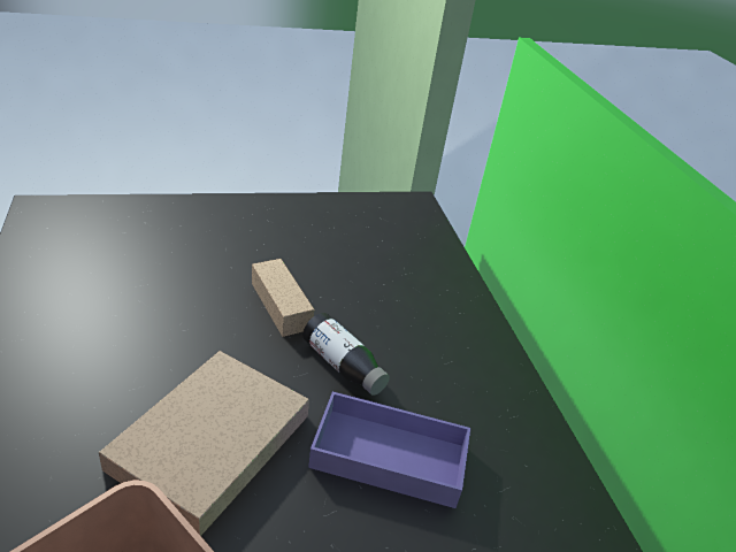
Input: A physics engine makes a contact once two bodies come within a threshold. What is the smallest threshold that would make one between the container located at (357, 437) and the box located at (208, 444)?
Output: 2 centimetres
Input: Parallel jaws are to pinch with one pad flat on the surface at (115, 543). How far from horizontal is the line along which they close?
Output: 0°
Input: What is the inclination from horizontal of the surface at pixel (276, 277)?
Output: 0°
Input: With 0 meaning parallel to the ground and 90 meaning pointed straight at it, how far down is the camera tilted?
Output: 37°
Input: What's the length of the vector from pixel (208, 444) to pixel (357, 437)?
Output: 16 centimetres
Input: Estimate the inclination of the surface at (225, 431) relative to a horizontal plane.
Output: 0°
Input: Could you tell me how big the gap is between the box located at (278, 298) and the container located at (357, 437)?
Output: 13 centimetres
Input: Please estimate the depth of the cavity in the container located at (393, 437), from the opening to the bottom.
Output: 3 centimetres
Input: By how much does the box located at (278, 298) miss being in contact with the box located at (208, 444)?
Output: 9 centimetres
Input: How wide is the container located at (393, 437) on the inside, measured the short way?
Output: 8 centimetres
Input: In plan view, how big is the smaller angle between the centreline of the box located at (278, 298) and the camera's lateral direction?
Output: 62°
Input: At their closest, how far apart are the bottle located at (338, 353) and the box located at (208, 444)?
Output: 6 centimetres
